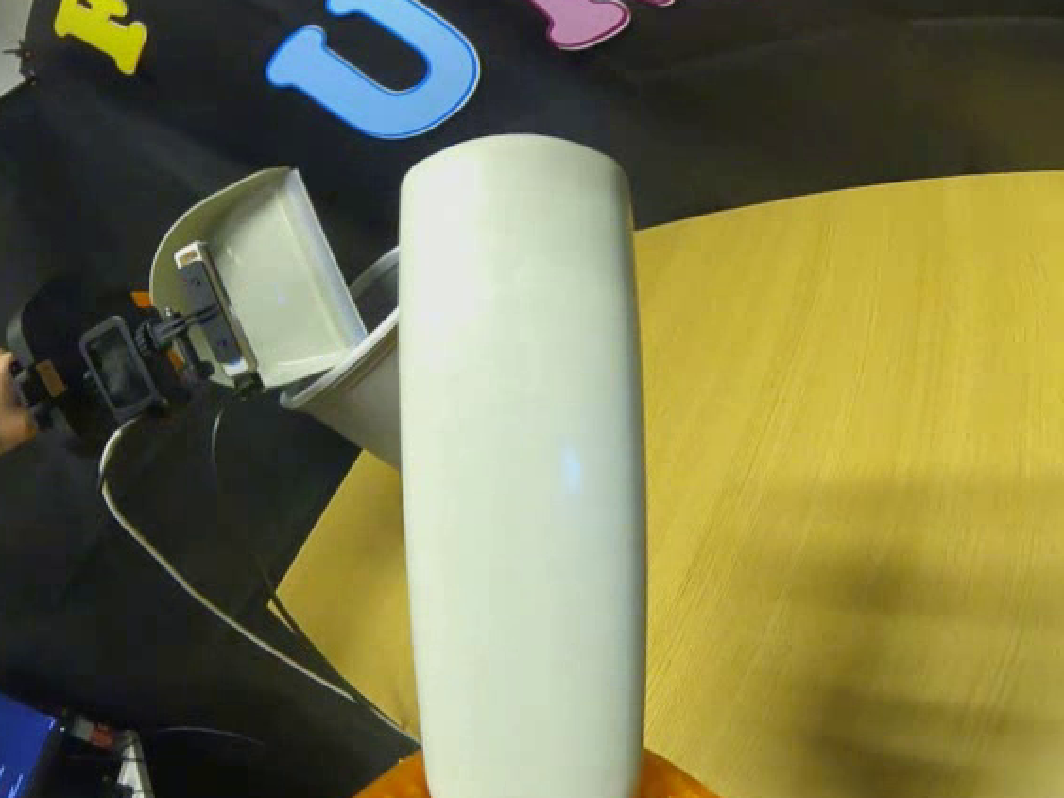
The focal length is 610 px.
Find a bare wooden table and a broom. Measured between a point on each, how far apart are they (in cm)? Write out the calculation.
Bare wooden table: at (974, 555), depth ~ 30.1 cm
Broom: at (520, 498), depth ~ 8.5 cm
Difference in the image plane ~ 28.3 cm
Depth difference = 30.1 - 8.5 = 21.6 cm
Total distance = sqrt(difference in the image plane**2 + depth difference**2) = sqrt(28.3**2 + 21.6**2) = 35.6 cm
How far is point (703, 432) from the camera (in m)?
0.52
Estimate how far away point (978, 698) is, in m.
0.25
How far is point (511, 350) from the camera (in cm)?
8.4
